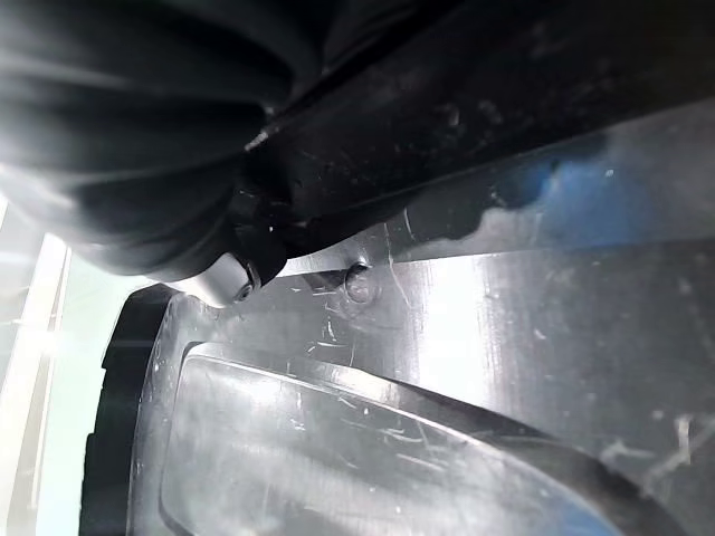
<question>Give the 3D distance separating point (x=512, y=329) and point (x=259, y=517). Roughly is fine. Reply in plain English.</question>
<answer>approx 5 inches</answer>
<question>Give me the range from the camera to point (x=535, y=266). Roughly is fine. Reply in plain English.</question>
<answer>The depth is 3 inches.</answer>
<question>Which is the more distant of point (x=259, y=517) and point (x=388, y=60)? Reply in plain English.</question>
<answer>The farther one is point (x=259, y=517).</answer>
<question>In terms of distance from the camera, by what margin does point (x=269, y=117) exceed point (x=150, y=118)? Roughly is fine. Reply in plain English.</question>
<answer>It's 1 inch deeper.</answer>
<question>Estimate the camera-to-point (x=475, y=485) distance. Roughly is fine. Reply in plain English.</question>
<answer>I'd say 3 inches.</answer>
